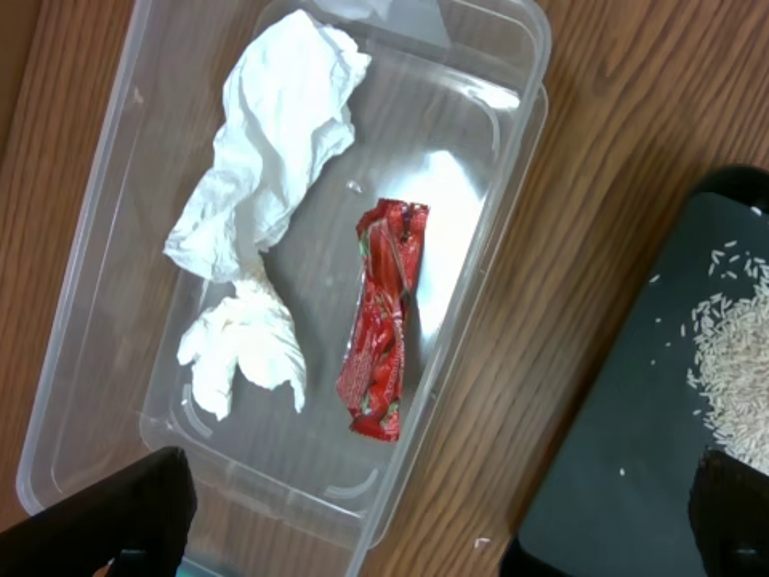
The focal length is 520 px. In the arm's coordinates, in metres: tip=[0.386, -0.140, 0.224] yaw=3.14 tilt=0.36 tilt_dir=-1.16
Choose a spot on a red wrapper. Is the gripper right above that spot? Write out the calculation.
Red wrapper: at (391, 225)
Where the gripper would land: (498, 307)
Offset right in the picture ~ -0.062 m
Offset up in the picture ~ 0.050 m
Picture right, in the arm's axes = (cos(yaw), sin(yaw)) = (cos(3.14), sin(3.14)) = (-1.000, 0.002)
Picture up, in the arm's axes = (-sin(yaw), cos(yaw)) = (-0.002, -1.000)
Move = offset right * picture right + offset up * picture up = -0.062 * (-1.000, 0.002) + 0.050 * (-0.002, -1.000) = (0.062, -0.050) m
Goal = tip + move = (0.386, -0.140) + (0.062, -0.050) = (0.448, -0.190) m
Length of the move = sqrt(0.062**2 + (-0.050)**2) = 0.080 m
Lined up (within 0.02 m)? 0.080 >= 0.02, so no
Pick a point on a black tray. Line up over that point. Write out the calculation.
Black tray: at (606, 526)
Where the gripper would land: (498, 307)
Offset right in the picture ~ 0.069 m
Offset up in the picture ~ -0.135 m
Picture right, in the arm's axes = (cos(yaw), sin(yaw)) = (cos(3.14), sin(3.14)) = (-1.000, 0.002)
Picture up, in the arm's axes = (-sin(yaw), cos(yaw)) = (-0.002, -1.000)
Move = offset right * picture right + offset up * picture up = 0.069 * (-1.000, 0.002) + (-0.135) * (-0.002, -1.000) = (-0.069, 0.135) m
Goal = tip + move = (0.386, -0.140) + (-0.069, 0.135) = (0.317, -0.005) m
Length of the move = sqrt((-0.069)**2 + 0.135**2) = 0.152 m
Lined up already (within 0.02 m)? 0.152 >= 0.02, so no
